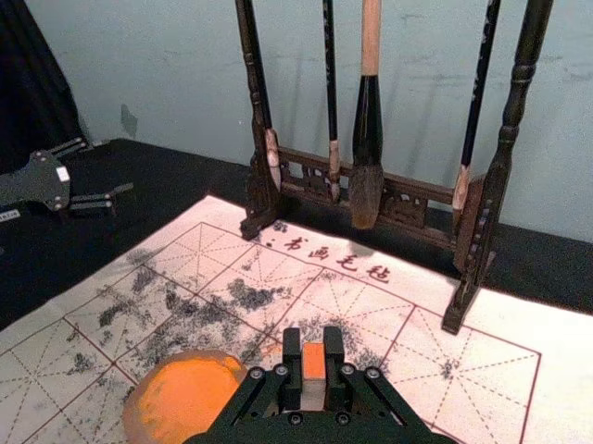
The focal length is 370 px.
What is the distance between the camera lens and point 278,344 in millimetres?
323

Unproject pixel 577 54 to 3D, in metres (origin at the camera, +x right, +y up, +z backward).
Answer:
(0.241, 0.144, -0.308)

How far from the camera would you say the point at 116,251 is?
466 millimetres

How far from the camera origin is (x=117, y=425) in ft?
0.918

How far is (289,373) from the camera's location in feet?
0.474

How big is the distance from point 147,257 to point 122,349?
135 mm

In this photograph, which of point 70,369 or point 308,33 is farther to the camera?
point 308,33

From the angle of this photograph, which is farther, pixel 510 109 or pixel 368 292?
pixel 368 292

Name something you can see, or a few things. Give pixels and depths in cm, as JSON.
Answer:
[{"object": "block", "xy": [315, 362], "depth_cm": 15.0}]

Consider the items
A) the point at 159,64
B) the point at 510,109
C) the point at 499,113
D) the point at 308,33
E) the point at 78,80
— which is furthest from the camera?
the point at 78,80

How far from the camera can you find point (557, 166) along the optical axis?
358 millimetres

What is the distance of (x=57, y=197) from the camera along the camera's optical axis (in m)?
0.337

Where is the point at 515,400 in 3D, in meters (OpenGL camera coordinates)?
(0.158, -0.127, -0.257)

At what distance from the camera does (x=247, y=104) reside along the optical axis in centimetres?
56.0

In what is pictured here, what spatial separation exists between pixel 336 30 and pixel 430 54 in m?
0.113

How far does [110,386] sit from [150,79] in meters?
0.550

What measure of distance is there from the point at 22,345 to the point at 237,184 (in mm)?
335

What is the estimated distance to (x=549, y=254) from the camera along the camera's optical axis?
365 mm
